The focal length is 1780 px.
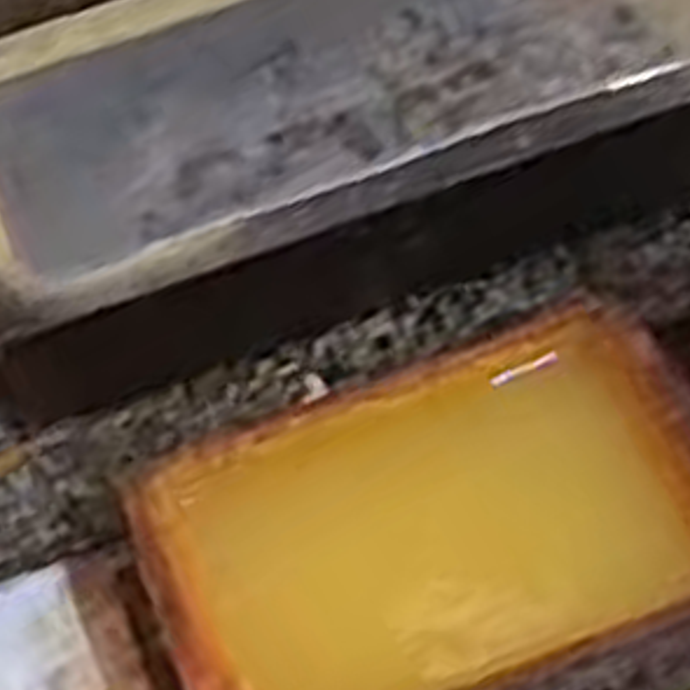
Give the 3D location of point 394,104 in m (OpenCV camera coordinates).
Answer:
(0.019, -0.094, 0.702)

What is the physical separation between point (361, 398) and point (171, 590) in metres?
0.103

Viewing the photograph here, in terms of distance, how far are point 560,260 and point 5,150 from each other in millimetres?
232

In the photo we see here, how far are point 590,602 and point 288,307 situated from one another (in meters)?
0.195

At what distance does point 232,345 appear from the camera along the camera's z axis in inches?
29.07

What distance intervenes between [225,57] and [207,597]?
0.762ft

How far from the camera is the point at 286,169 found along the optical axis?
2.266 ft

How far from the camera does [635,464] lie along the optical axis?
2.096 feet

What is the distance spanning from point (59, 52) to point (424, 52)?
0.150m

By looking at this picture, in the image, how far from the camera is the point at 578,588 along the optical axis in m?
0.616

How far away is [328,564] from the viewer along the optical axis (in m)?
0.623

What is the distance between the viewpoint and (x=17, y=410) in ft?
2.373

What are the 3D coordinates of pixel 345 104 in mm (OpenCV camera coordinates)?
(0, -95, 704)

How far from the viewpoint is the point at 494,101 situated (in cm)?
69.9

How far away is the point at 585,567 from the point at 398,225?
174 millimetres

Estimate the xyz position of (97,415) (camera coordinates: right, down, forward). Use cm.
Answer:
(-10.1, 2.9, 73.1)

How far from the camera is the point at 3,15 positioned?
2.812 ft

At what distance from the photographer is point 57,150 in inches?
27.54
